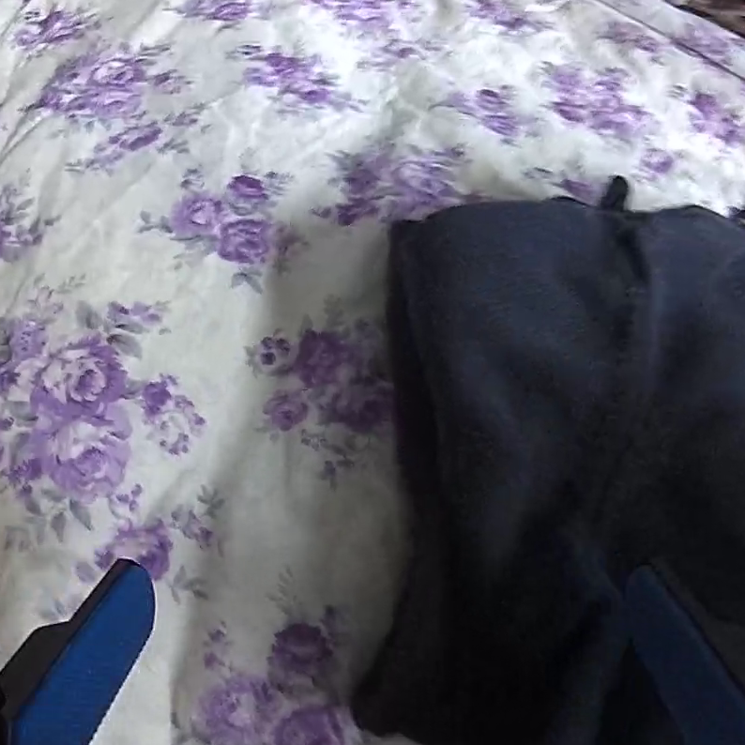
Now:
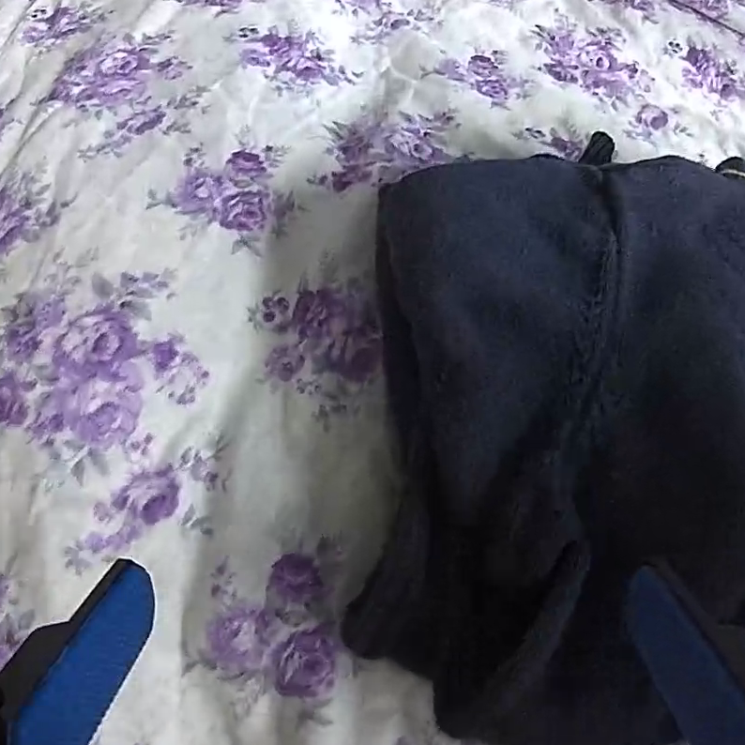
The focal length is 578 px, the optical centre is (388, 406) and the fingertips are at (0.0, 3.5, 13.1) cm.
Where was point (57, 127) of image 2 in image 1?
[44, 137]
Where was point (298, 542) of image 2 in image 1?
[303, 610]
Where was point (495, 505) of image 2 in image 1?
[517, 563]
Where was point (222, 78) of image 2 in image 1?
[223, 97]
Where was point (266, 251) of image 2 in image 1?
[266, 287]
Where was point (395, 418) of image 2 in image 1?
[406, 478]
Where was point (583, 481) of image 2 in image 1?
[607, 538]
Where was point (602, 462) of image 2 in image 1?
[626, 519]
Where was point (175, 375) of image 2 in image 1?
[167, 421]
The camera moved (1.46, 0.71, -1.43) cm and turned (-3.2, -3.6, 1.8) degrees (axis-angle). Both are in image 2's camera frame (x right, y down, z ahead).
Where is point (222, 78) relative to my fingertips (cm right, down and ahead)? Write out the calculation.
Same point in image 1: (223, 97)
Lens distortion: too large to triangulate
Estimated depth: about 23.4 cm
Right of the camera: about -7.8 cm
Down from the camera: about -15.5 cm
From the fingertips = (right, down, depth) - fingertips = (-7.8, -15.5, 23.4) - (0.0, 3.5, 13.1) = (-7.8, -19.0, 10.3) cm
Between the fingers? no
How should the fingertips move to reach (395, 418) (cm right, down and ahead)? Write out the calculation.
Same point in image 1: (406, 478)
Lens distortion: small
With the camera's turn undone = (406, 478) rotated by (3.2, 3.6, -1.8) degrees = (444, 444)
Disparity in x = 444 - 395 = 49 px
Pixels from centre = 444 - 388 = 56 px
Depth = (focal length * move right - pixels from centre * move ahead) / disparity = (578 * 1.46 - 56 * (-1.43)) / 49 = (843.88 - (-80.08)) / 49 = 923.96 / 49 = 18.9 cm
Right of the camera = (x - centre x) * depth / focal length = (395 - 388) * 18.9 / 578 = 0.2 cm
Down from the camera = (y - centre y) * depth / focal length = (418 - 406) * 18.9 / 578 = 0.4 cm
From the fingertips = (right, down, depth) - fingertips = (0.2, 0.4, 18.9) - (0.0, 3.5, 13.1) = (0.2, -3.1, 5.8) cm
Between the fingers? no
